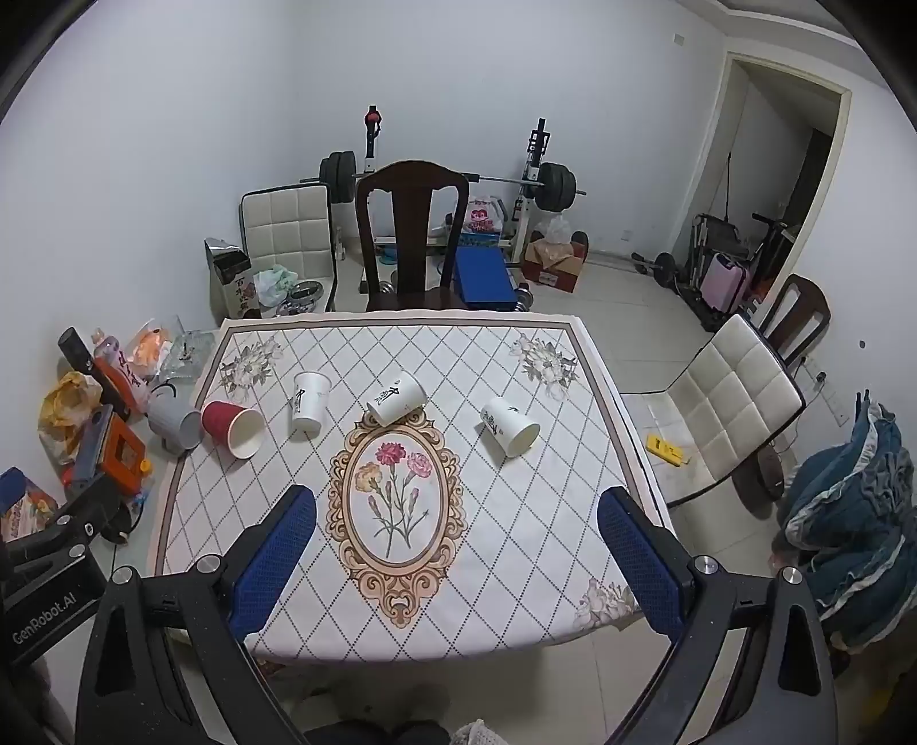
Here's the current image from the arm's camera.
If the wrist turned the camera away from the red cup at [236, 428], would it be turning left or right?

Right.

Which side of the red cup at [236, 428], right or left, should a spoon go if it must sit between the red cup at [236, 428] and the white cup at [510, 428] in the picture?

Right.

